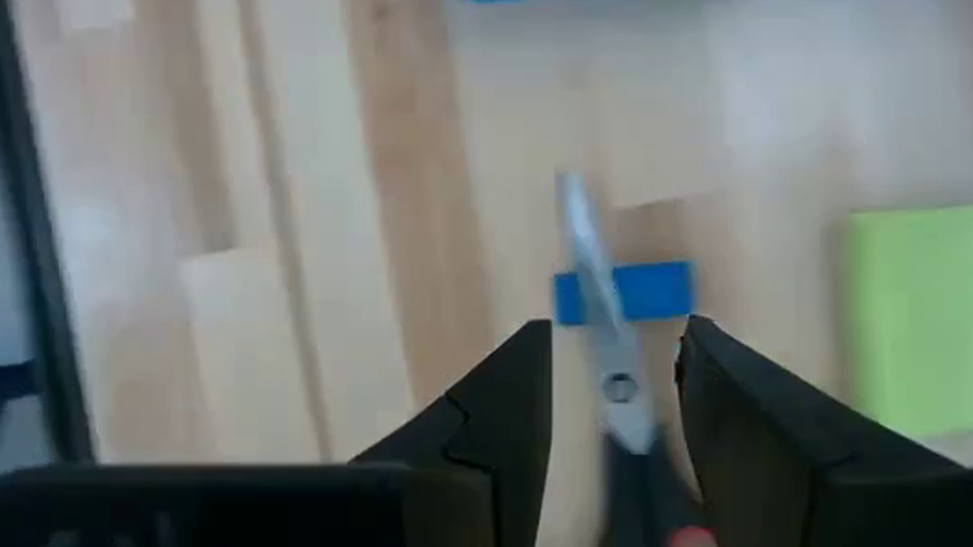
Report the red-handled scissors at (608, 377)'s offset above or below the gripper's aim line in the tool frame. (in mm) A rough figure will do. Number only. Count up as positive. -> -65
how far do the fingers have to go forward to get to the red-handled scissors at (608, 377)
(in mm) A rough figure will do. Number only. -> 89
